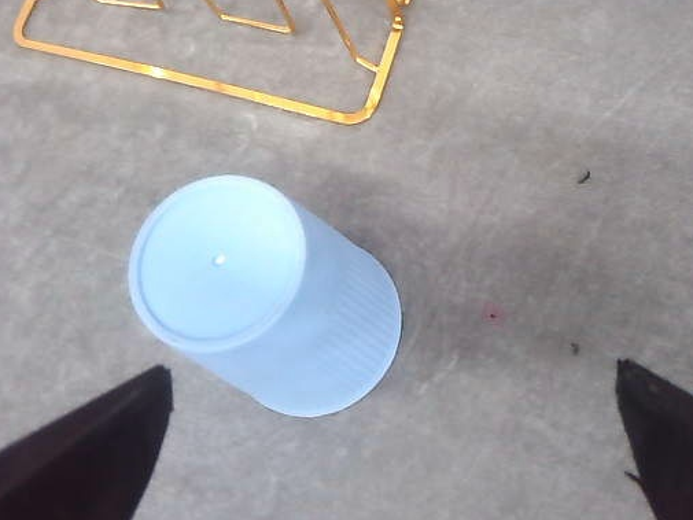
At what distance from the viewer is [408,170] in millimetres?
305

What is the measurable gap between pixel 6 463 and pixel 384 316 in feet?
0.601

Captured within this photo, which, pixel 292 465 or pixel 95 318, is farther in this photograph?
pixel 95 318

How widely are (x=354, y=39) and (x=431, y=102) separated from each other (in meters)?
0.059

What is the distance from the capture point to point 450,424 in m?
0.269

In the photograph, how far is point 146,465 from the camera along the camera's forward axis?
10.3cm

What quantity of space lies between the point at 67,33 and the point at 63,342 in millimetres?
186

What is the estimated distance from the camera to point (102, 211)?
337mm

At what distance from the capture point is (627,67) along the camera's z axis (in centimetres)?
29.4

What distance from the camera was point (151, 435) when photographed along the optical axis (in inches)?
4.10

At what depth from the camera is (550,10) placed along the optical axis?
1.025 ft

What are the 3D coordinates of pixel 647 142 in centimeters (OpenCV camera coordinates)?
(14.2, -5.6, 28.2)

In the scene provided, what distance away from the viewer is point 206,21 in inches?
14.13

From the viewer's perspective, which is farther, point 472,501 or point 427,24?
point 427,24

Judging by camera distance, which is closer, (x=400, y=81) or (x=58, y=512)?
(x=58, y=512)

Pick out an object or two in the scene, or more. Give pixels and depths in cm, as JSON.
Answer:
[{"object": "counter", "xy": [603, 113], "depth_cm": 29.1}]

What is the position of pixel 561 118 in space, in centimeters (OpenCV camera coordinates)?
(10.5, -6.9, 29.5)

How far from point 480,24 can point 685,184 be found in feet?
0.432
